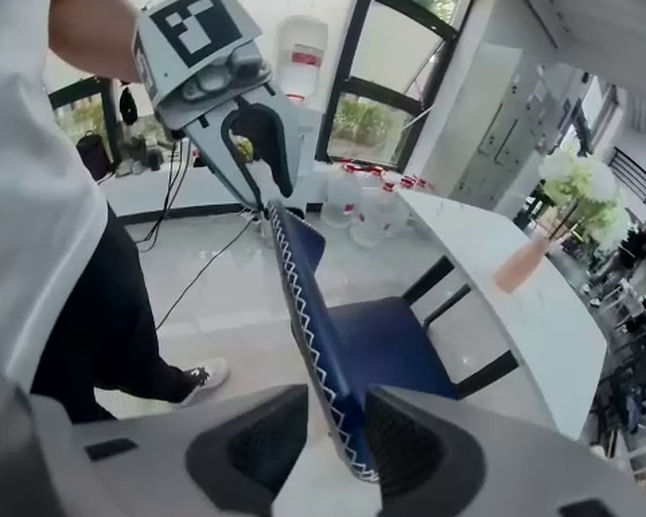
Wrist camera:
**Would you say point column 448, row 286 lies more than 1 m from where the camera is? Write 1 for yes and 0 for no.**
1

**Would you say point column 400, row 218 lies more than 0.61 m from where the camera is? Write 1 for yes and 0 for no.**
1

**Would you say point column 386, row 264 lies more than 2.8 m from where the camera is? Write 1 for yes and 0 for no.**
0

